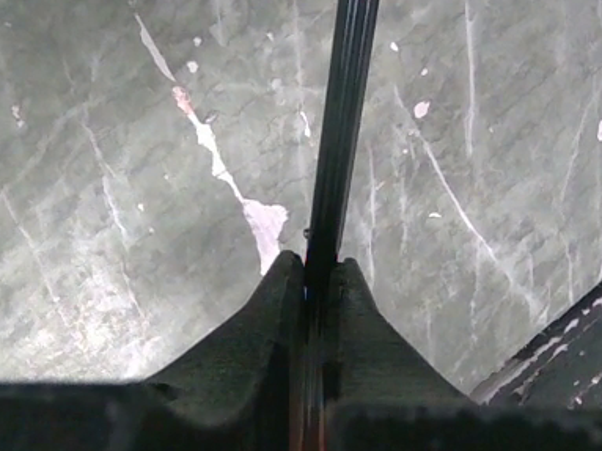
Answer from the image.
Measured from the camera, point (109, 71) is 0.228 meters away.
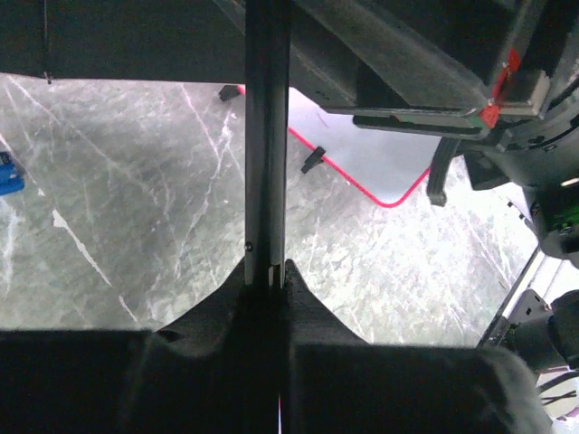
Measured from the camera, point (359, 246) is 0.521 meters away.
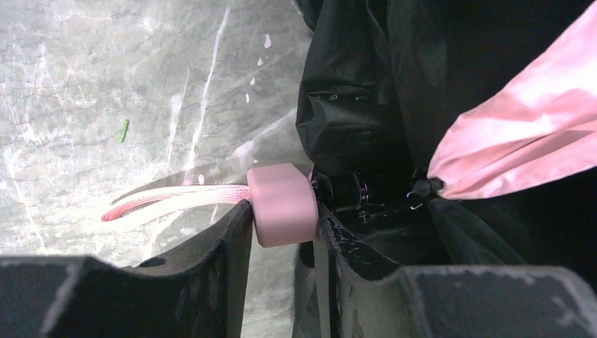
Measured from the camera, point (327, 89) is 0.154 meters away.
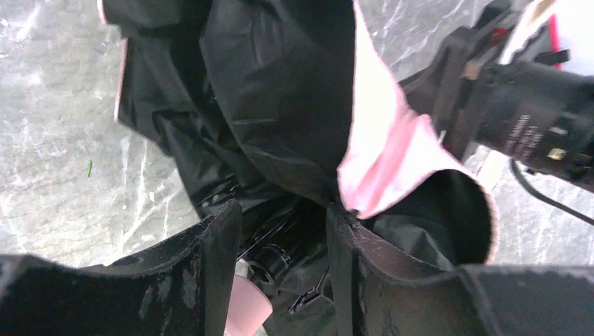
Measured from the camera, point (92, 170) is 0.215 meters away.
